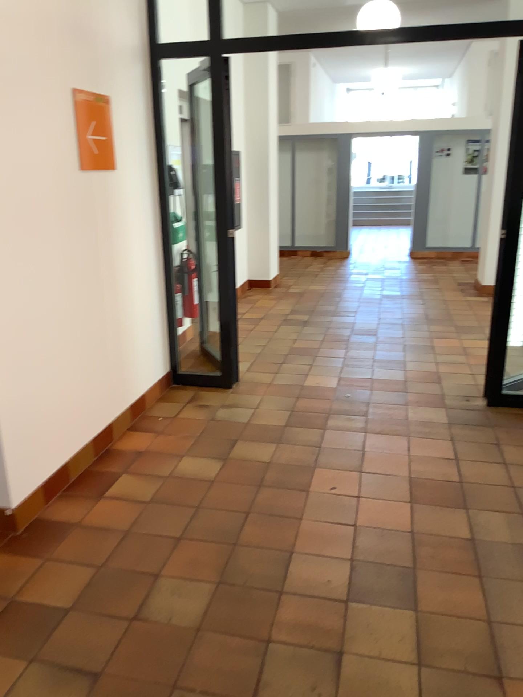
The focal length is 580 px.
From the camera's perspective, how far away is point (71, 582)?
2305mm

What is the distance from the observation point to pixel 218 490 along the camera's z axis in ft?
9.75

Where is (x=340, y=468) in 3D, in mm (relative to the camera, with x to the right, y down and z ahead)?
(440, 701, 3176)

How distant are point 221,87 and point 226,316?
156cm

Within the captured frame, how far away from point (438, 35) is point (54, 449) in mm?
3194

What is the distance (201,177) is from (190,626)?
142 inches

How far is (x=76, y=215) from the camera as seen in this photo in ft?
10.1

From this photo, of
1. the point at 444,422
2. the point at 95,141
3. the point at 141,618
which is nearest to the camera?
the point at 141,618

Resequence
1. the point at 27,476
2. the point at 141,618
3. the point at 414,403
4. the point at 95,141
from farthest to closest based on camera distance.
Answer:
the point at 414,403, the point at 95,141, the point at 27,476, the point at 141,618

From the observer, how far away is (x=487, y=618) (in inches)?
82.0

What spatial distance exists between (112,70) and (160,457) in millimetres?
2272

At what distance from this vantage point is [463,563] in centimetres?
237

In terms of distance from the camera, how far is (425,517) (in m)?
2.70

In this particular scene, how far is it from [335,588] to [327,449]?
1.20 meters

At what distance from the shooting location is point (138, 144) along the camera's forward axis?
378 cm

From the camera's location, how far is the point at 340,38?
139 inches

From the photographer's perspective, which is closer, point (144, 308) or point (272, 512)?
point (272, 512)

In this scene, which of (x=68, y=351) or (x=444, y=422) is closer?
(x=68, y=351)

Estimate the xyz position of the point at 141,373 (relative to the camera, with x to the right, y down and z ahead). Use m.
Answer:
(-0.84, 0.23, 4.09)

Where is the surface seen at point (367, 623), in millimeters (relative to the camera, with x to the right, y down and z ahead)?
(385, 1014, 2072)

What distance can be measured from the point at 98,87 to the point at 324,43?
4.60ft

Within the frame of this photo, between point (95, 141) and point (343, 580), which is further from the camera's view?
point (95, 141)

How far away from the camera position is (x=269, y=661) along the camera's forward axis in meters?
1.92
